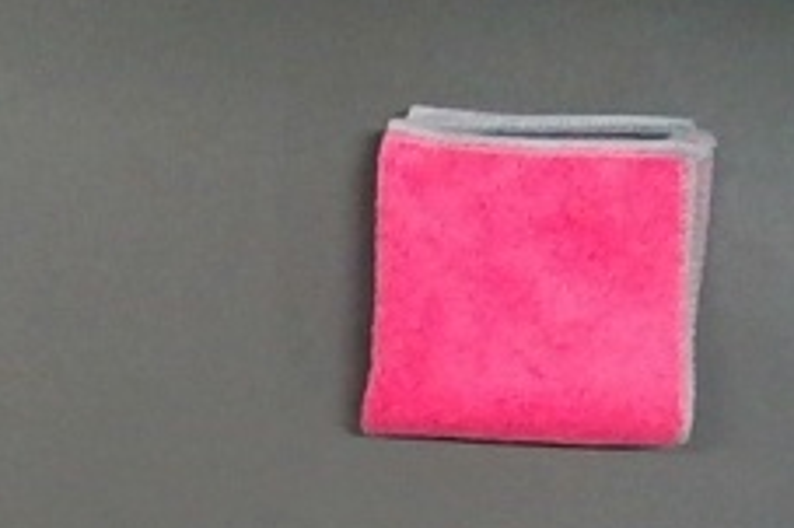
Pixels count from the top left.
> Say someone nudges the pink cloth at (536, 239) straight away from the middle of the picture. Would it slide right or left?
right
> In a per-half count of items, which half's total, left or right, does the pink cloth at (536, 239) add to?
right
